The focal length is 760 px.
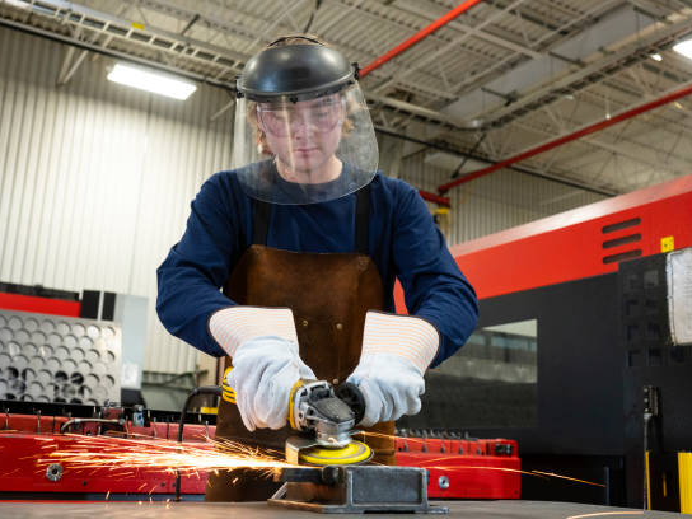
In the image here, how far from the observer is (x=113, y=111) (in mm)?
8923

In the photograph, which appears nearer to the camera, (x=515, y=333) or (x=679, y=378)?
(x=679, y=378)

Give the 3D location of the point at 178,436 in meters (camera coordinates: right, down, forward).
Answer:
(-0.50, 0.53, 2.30)

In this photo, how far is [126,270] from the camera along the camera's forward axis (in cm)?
863

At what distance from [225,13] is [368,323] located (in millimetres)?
7391

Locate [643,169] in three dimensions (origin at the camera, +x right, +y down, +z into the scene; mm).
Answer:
(4475, -1351, 11389)

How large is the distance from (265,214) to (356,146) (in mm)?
260

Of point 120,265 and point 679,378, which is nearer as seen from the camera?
point 679,378

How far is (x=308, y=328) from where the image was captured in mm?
1642

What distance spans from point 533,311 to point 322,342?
208 centimetres

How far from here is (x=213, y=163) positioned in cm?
941

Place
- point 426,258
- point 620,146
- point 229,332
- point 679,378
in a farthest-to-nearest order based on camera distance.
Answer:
point 620,146 → point 679,378 → point 426,258 → point 229,332

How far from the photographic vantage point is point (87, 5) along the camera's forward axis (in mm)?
8088

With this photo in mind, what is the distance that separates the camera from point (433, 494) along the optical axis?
2.81 m

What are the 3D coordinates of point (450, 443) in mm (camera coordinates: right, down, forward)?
(422, 739, 3055)

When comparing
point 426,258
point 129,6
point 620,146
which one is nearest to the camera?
point 426,258

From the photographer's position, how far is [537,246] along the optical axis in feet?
11.8

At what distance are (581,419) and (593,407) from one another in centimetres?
8

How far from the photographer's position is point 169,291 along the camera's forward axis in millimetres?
1516

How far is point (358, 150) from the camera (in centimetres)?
173

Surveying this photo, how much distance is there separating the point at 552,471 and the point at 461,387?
0.85m

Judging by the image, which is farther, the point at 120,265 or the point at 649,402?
the point at 120,265

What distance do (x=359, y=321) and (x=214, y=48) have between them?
23.0 ft
